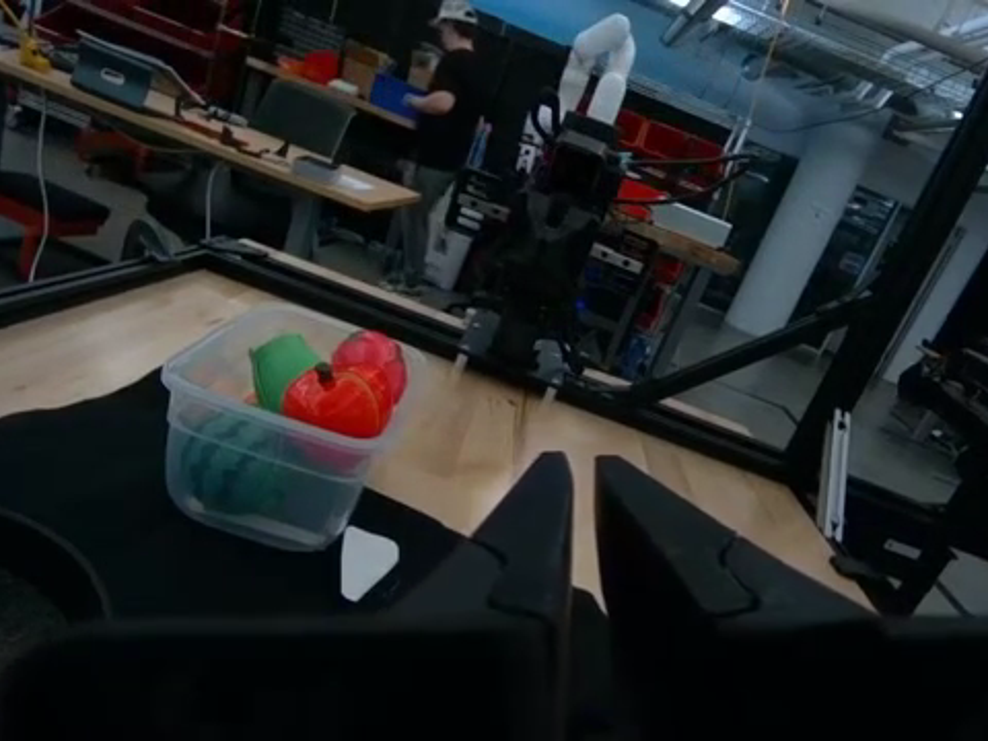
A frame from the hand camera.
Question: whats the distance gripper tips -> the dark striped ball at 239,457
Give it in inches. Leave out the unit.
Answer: 10.8

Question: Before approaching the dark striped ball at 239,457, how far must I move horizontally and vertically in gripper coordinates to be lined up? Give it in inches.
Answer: 6.1 left, 3.8 down

